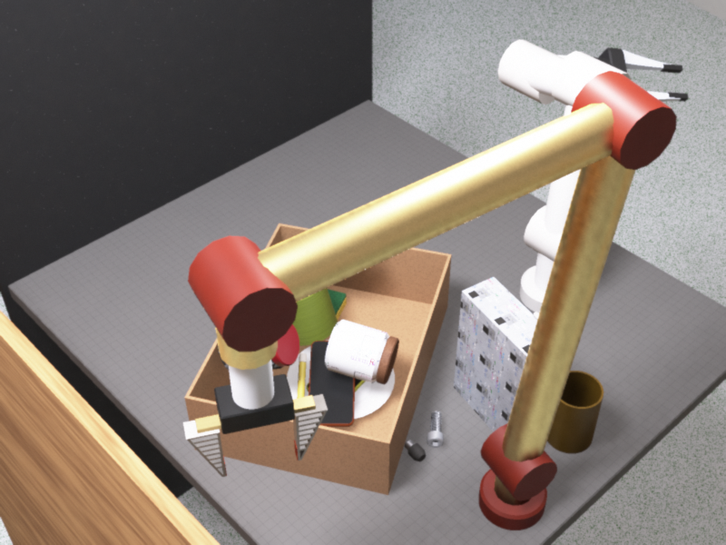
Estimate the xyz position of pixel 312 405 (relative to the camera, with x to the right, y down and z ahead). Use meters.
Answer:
(-0.051, 0.134, 0.987)

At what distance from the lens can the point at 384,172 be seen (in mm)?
1976

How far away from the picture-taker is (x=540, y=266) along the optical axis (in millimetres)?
1641

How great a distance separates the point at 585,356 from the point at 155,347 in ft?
2.325

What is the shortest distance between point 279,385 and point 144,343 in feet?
2.344

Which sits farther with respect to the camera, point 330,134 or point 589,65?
point 330,134

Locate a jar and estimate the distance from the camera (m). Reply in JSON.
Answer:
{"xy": [361, 352], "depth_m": 1.457}

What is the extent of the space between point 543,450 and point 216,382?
19.97 inches

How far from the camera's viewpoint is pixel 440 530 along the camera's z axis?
136.5 centimetres

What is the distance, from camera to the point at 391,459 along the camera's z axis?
1.372m

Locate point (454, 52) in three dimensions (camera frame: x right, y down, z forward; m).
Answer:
(0.374, -0.903, 4.021)

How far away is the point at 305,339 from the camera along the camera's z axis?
5.128 feet

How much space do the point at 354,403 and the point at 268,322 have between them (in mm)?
663

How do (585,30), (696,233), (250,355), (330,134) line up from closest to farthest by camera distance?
1. (250,355)
2. (330,134)
3. (696,233)
4. (585,30)

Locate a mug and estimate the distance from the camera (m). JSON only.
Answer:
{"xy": [574, 420], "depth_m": 1.407}

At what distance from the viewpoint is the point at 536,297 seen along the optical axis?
65.23 inches

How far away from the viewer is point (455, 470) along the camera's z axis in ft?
4.717

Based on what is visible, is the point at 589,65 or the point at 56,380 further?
the point at 589,65

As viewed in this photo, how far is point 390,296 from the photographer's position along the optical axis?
5.596ft
